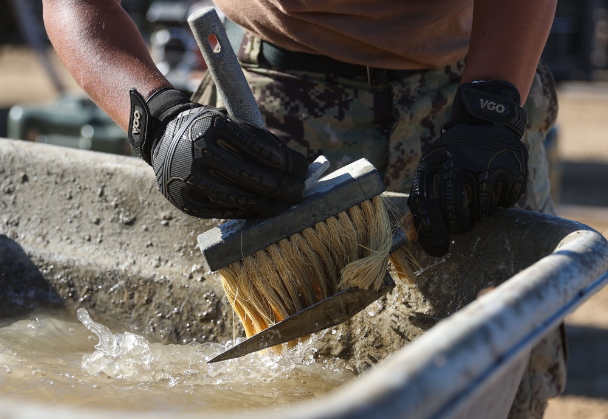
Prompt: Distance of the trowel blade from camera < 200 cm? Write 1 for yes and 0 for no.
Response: 1

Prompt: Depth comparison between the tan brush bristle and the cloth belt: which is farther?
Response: the cloth belt

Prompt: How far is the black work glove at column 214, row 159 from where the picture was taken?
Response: 90.0 cm

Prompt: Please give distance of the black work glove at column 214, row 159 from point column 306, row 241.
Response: 12.7 cm

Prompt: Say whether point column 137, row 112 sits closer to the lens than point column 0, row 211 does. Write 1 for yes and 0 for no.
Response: 1

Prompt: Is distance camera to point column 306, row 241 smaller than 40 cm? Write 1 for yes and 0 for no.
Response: 0

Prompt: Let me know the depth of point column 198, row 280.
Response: 118.1 cm

